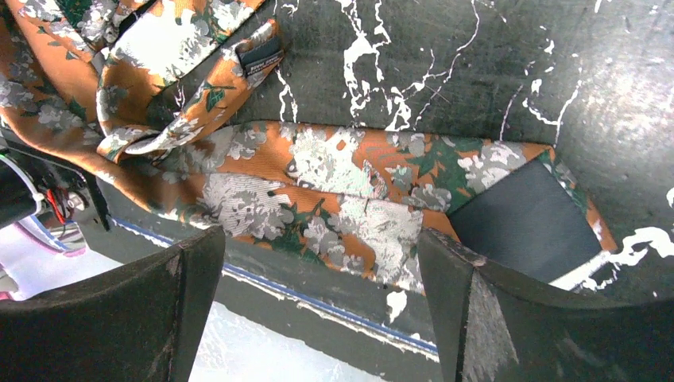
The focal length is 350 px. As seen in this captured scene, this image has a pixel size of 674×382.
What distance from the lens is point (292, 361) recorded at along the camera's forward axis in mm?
309

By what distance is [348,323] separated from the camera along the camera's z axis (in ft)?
0.811

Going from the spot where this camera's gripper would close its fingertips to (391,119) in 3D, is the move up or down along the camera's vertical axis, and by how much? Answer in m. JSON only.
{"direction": "up", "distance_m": 0.052}

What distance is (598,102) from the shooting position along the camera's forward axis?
0.408ft

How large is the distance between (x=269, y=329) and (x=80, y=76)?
0.232 m

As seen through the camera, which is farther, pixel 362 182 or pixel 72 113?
pixel 72 113

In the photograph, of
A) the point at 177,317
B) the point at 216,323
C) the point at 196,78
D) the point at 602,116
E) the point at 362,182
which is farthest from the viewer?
the point at 216,323

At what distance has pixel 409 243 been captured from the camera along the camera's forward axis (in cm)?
16.3

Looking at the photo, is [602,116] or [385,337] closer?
[602,116]

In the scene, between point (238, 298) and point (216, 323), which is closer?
point (238, 298)

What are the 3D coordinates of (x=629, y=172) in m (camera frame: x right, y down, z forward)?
(0.112, -0.009, 0.131)

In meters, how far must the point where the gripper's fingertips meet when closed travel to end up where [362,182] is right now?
0.039

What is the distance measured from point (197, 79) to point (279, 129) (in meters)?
0.058

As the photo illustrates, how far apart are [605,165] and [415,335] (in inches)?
5.94

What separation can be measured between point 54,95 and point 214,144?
109 millimetres

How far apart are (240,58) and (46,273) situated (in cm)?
52.8

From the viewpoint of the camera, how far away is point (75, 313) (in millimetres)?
63

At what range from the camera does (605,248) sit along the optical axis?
0.142 metres

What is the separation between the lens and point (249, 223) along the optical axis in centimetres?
16.8

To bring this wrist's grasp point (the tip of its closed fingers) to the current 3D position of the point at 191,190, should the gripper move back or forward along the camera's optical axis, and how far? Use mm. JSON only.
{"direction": "forward", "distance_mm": 33}

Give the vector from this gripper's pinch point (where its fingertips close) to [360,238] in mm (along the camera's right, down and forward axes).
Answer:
(19, 4, 20)

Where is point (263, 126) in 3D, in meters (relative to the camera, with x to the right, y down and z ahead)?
(-0.041, -0.038, 0.190)

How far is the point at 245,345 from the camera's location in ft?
1.092

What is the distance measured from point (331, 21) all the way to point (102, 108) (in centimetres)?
13.4

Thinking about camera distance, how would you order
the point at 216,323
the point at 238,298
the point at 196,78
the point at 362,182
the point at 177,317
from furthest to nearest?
the point at 216,323 > the point at 238,298 > the point at 196,78 > the point at 362,182 > the point at 177,317

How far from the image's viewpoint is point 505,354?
7.5cm

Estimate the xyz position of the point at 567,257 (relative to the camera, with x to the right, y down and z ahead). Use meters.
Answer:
(0.097, 0.026, 0.144)
